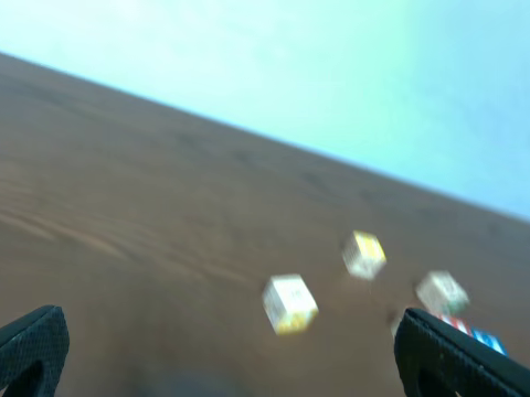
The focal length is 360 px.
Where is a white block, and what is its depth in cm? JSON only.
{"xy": [443, 298], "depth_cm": 35.7}
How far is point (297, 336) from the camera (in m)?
0.296
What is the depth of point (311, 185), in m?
0.522
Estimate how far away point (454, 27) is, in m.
0.539
